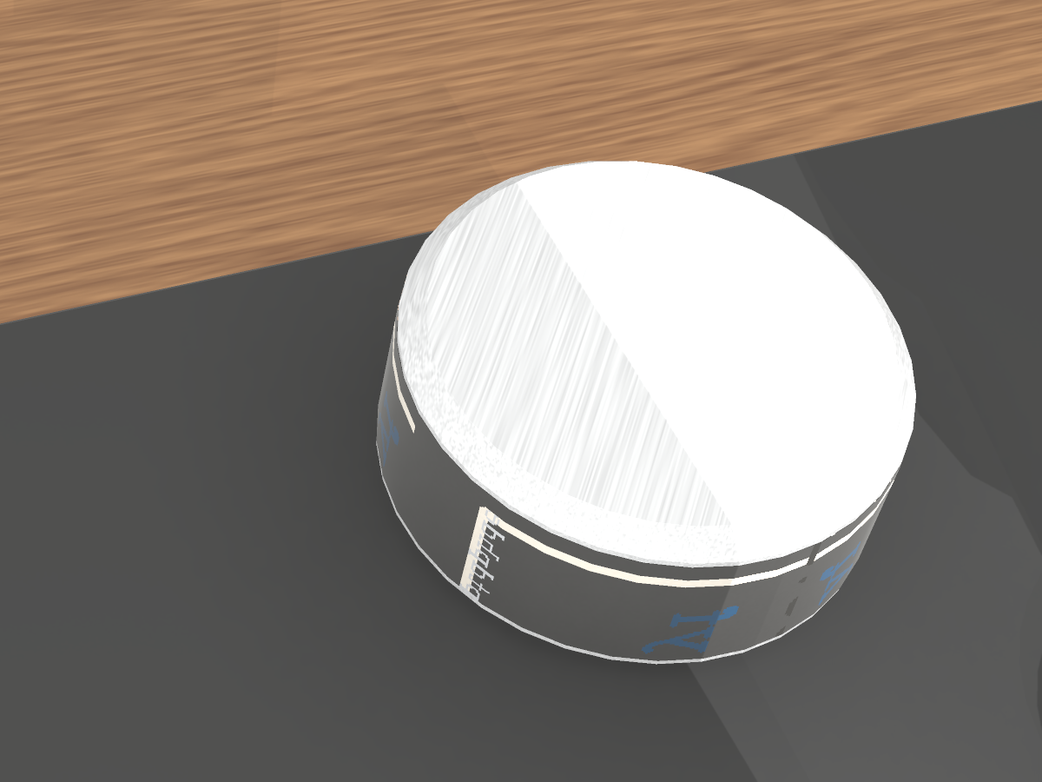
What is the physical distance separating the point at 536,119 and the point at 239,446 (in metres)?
1.381

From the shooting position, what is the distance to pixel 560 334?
405 millimetres

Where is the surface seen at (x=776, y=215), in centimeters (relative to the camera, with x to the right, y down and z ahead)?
(4.3, -3.0, 43.1)

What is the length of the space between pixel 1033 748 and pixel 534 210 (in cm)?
11.9

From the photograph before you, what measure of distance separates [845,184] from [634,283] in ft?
0.295

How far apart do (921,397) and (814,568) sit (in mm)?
69

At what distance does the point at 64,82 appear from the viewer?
173.5 centimetres

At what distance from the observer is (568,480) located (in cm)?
38.6

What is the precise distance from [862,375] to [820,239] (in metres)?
0.030

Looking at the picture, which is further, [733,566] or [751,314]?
[751,314]

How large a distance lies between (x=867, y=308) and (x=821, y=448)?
3.3 centimetres

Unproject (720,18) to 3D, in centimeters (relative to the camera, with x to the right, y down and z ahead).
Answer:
(14.7, -27.5, 189.4)

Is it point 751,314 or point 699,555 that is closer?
point 699,555

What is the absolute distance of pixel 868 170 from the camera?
0.494m

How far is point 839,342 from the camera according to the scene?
1.360 ft

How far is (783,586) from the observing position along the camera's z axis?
0.399 metres

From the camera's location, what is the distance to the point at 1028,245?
48.8 centimetres

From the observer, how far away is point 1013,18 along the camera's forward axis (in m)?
1.952

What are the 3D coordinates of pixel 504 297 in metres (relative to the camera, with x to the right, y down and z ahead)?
(-0.003, -0.015, 0.408)

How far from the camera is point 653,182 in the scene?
43.1cm
